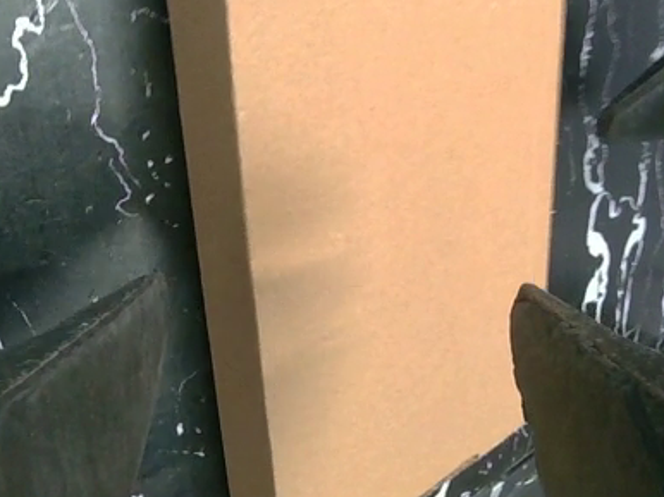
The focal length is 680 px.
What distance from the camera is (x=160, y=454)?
0.204m

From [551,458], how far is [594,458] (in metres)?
0.022

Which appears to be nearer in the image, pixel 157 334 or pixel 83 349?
pixel 83 349

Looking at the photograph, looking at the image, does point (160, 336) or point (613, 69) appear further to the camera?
point (613, 69)

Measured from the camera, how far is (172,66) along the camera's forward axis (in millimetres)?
173

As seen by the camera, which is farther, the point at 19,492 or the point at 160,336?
the point at 160,336

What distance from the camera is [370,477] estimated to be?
22.0 cm

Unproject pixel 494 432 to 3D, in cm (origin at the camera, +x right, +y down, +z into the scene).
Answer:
(6.3, 7.1, 26.5)

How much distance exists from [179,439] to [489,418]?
0.118m

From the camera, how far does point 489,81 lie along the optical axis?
206 millimetres

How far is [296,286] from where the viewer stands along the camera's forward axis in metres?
0.178

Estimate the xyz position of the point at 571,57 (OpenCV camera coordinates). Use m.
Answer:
(0.106, -0.084, 0.291)

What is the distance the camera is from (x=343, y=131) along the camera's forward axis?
0.570ft

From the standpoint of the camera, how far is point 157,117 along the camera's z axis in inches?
6.84

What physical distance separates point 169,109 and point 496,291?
0.130 m

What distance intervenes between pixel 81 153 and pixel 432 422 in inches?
5.69

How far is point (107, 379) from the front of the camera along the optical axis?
112mm

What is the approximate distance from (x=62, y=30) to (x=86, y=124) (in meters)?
0.023

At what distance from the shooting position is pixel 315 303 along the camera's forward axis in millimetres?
184

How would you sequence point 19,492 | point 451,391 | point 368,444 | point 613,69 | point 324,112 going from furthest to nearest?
point 613,69, point 451,391, point 368,444, point 324,112, point 19,492

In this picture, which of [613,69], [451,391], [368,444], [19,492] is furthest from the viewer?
[613,69]

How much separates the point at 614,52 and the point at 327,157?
0.209m

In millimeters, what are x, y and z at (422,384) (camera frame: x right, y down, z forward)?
(30, 45, 225)
